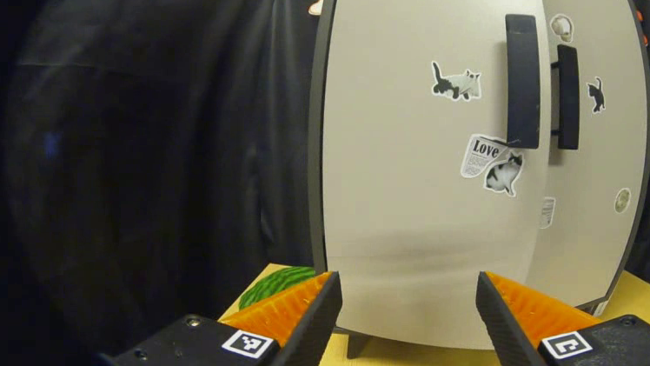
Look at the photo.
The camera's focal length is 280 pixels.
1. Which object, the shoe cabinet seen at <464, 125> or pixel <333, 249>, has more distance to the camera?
pixel <333, 249>
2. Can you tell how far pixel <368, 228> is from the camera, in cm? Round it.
30 cm
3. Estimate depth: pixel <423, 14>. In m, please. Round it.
0.23 m
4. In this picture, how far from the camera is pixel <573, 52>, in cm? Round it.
17 cm
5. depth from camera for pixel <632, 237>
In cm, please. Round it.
25 cm
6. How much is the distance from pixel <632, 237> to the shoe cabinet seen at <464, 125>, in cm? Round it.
43 cm
